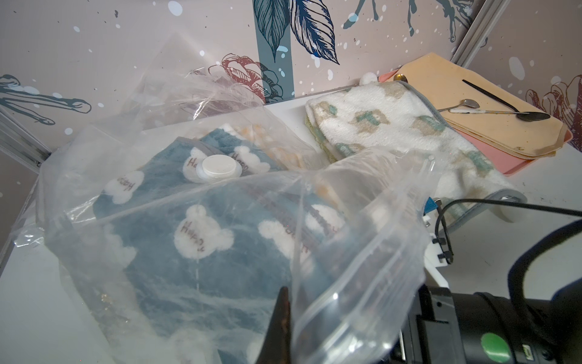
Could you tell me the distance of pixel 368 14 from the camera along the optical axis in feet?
1.713

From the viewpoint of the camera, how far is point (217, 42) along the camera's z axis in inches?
17.90

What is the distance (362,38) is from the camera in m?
0.559

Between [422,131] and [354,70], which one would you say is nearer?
[422,131]

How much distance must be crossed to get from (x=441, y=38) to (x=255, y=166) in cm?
73.3

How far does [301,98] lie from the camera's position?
56.2cm

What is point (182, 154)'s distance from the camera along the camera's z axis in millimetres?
320

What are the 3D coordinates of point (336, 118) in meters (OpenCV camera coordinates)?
(0.098, -0.116, 0.424)

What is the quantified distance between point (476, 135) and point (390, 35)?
1.113 ft

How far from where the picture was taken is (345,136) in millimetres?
409

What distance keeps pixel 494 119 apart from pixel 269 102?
57.5 centimetres

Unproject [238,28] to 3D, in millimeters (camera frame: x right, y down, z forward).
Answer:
(-114, -309, 450)

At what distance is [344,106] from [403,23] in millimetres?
350

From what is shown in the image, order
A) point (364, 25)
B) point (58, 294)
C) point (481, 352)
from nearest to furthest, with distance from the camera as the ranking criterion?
point (481, 352) → point (58, 294) → point (364, 25)

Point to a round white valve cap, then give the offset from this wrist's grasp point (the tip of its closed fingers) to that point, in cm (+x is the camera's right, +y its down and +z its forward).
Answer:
(219, 166), offset (-10.3, -6.6, 20.3)

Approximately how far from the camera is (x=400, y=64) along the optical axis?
0.654m

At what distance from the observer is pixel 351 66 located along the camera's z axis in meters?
0.604

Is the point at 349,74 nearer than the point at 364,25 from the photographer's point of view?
No

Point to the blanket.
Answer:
(195,259)
